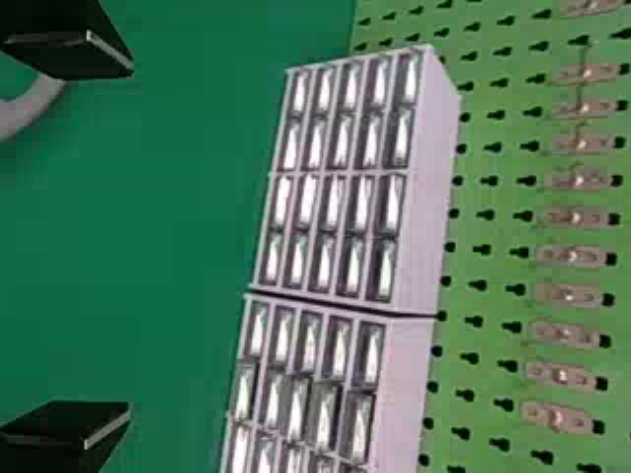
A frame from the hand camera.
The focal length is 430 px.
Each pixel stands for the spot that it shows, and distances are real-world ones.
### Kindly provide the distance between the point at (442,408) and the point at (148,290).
roughly 16.1 in

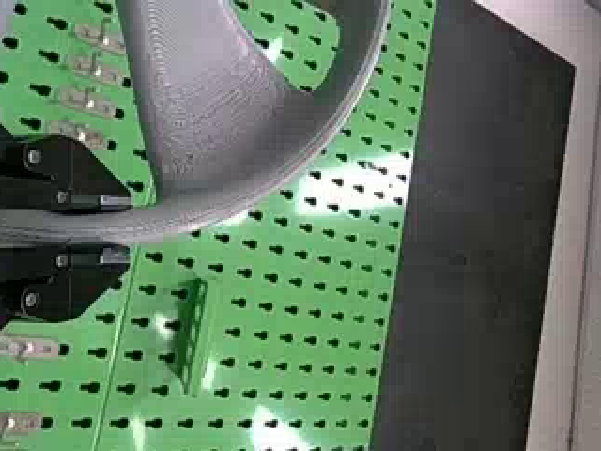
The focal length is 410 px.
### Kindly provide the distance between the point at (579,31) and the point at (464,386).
roughly 45.8 in

